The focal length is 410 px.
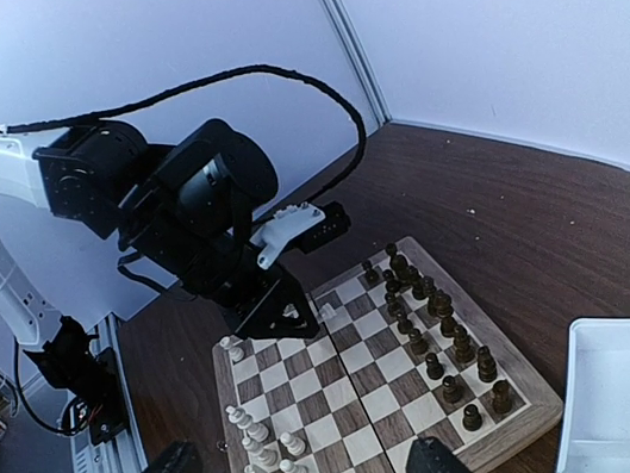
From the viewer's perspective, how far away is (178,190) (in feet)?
0.88

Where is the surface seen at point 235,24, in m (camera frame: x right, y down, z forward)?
(-0.148, -0.403, 0.686)

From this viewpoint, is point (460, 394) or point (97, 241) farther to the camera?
point (97, 241)

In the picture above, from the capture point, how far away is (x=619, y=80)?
1.297 feet

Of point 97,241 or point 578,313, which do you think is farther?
point 97,241

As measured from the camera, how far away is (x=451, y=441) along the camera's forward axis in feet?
0.92

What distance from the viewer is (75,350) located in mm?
476

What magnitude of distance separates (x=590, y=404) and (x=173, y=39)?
78.3cm

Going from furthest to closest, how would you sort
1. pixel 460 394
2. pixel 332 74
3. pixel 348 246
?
pixel 332 74 > pixel 348 246 > pixel 460 394

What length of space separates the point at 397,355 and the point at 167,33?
25.24 inches

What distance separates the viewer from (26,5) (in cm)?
47.9

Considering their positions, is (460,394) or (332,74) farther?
(332,74)

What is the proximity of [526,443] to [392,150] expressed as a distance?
0.58 metres

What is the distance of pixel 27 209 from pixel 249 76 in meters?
0.48

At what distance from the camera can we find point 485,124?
66.0cm

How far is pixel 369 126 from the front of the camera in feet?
2.95

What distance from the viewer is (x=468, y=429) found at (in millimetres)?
279

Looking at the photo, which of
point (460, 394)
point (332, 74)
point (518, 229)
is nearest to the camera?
point (460, 394)

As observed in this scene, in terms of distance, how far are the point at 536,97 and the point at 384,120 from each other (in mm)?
411

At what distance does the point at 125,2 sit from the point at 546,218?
2.411ft

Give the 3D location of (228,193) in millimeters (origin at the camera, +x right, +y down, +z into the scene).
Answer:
(-57, -28, 260)

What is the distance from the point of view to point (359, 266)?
1.622 feet

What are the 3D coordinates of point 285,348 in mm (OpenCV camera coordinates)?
(-33, 125, 438)
